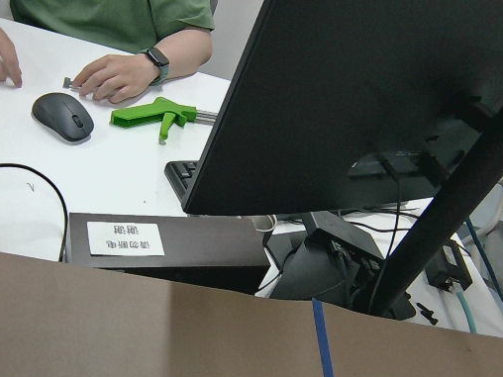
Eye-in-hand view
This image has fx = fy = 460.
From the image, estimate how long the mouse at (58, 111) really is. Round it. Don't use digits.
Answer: Ten centimetres
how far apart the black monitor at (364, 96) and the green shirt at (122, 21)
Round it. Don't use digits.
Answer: Seventy-eight centimetres
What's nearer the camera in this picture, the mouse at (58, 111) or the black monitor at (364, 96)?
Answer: The black monitor
